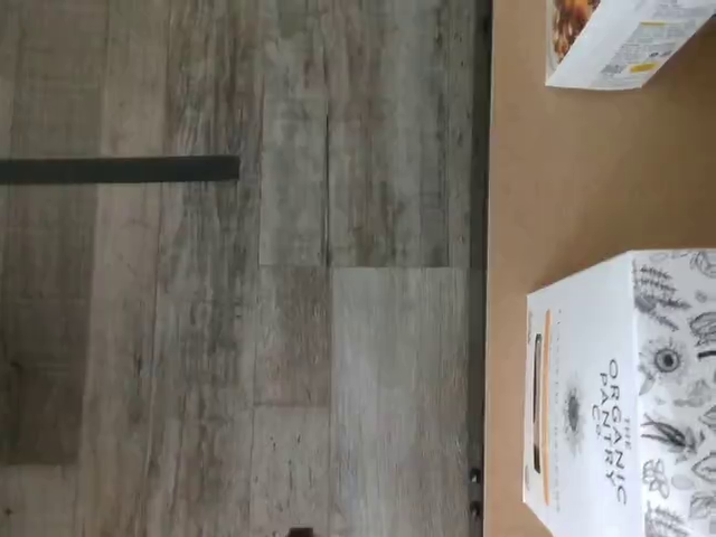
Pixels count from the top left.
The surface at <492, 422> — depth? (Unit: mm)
I'd estimate 394 millimeters.
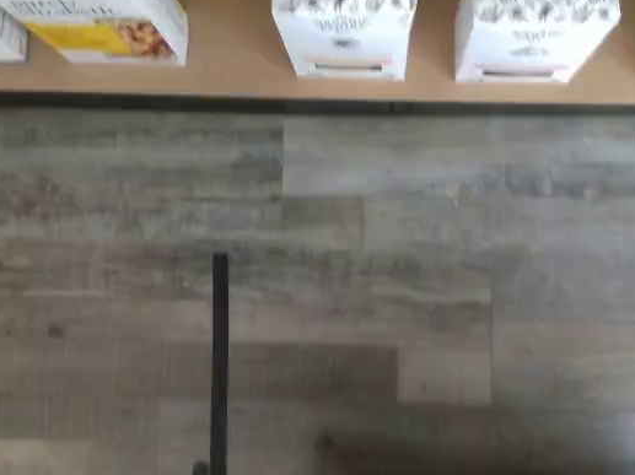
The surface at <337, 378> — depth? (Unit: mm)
I'd estimate 852 millimeters.
